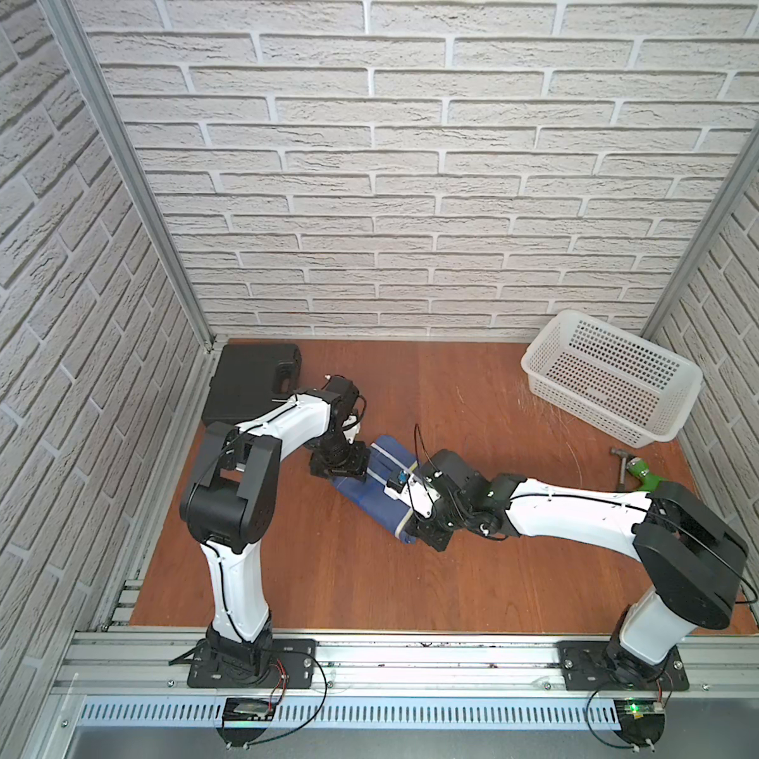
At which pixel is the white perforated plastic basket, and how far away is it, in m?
(632, 390), 1.120 m
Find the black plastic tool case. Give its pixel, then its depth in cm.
(247, 377), 107.1 cm
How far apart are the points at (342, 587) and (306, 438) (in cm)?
33.8
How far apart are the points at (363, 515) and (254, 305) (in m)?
0.622
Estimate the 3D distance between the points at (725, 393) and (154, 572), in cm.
118.8
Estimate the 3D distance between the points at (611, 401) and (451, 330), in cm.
43.9
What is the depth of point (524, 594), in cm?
83.3
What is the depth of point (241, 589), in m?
0.587
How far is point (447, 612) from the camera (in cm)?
81.3
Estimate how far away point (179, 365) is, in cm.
114.3
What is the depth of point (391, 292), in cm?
115.4
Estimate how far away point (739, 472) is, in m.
0.919
